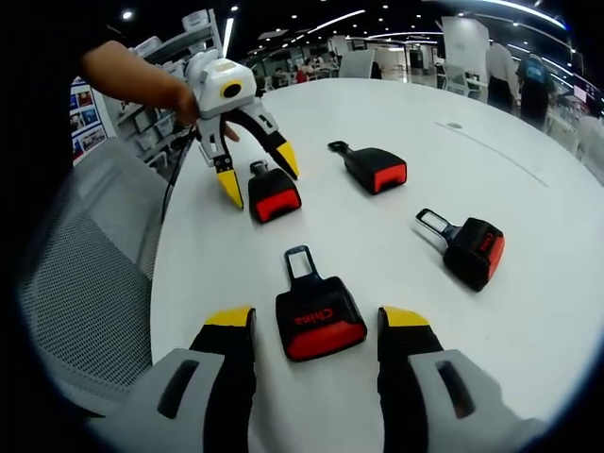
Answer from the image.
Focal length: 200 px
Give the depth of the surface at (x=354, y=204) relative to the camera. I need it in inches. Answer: 8.2 inches
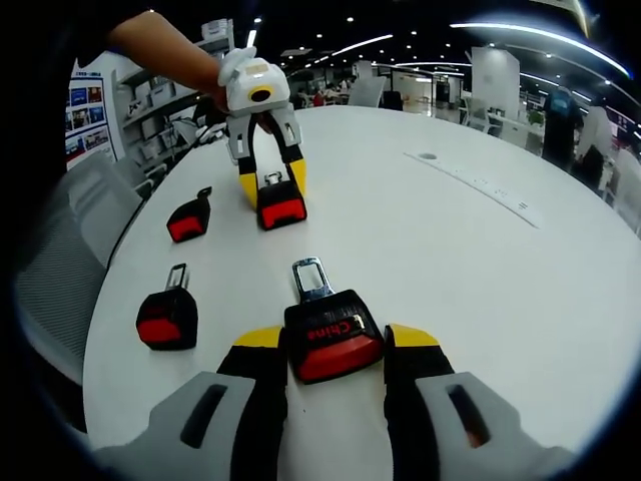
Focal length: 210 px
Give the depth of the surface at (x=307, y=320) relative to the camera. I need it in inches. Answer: 4.4 inches
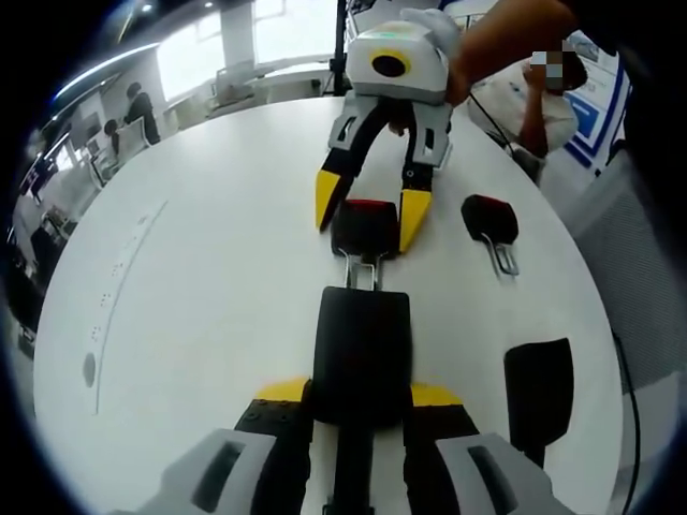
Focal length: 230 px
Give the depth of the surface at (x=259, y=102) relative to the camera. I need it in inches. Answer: 60.5 inches
